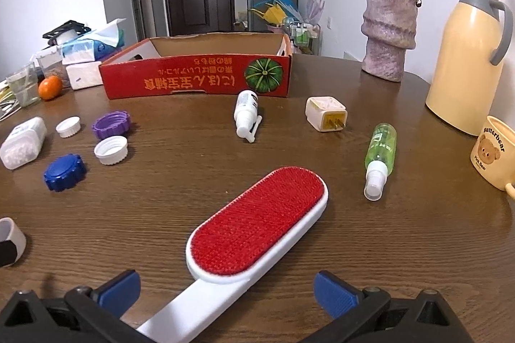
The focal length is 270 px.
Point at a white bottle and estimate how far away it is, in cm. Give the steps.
Location: (246, 112)
Opposite edges: (233, 119), (259, 114)
Apparent size = √((259 - 233)² + (119 - 114)²) = 26 px
Actual size ≈ 3.2 cm
Distance = focal length · actual size / apparent size = 270 · 3.2 / 26 = 33.2 cm
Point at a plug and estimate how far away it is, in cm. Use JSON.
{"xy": [326, 114], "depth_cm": 29.8}
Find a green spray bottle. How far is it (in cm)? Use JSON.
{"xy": [379, 155], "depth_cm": 24.2}
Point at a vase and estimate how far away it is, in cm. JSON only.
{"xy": [391, 29], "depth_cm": 39.9}
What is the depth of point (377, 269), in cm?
18.4
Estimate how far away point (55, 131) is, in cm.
37.4
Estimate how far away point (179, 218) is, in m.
0.23
